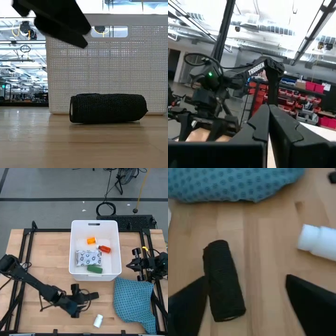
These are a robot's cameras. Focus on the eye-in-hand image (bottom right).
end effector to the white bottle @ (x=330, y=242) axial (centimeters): 8
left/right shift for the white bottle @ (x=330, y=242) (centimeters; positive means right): 11
